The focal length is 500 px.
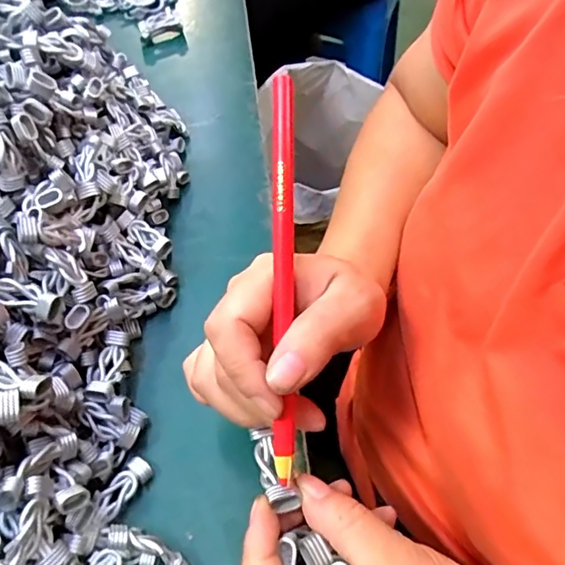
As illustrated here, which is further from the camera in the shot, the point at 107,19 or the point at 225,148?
the point at 107,19

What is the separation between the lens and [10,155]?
295 mm

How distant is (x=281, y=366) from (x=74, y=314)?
147 mm

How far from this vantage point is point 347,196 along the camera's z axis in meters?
0.33

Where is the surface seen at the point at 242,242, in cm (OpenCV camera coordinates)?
(-3.1, -3.1, 38.8)

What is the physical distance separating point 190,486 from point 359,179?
21.5cm

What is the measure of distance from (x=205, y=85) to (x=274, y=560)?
1.367 feet

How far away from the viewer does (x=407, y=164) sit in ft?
1.01

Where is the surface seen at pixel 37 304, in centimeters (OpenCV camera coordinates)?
(-13.1, 1.2, 26.8)

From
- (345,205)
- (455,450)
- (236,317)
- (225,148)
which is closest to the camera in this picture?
(236,317)

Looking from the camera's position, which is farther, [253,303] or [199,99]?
[199,99]

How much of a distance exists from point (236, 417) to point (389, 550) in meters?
0.08

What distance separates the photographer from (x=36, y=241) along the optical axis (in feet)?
0.90

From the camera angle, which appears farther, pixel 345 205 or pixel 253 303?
pixel 345 205

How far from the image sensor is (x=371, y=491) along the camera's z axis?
14.38 inches

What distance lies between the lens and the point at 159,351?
338 millimetres

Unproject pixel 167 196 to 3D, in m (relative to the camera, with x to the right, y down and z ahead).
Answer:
(-0.090, -0.068, 0.394)

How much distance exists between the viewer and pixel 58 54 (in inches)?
13.24

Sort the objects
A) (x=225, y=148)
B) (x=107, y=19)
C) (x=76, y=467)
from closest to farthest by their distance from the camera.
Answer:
(x=76, y=467) → (x=225, y=148) → (x=107, y=19)

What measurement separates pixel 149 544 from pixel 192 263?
0.623 ft

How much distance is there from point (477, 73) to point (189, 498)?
0.871 ft

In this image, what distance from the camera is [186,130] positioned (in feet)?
1.46

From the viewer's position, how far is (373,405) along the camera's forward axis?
0.32 meters
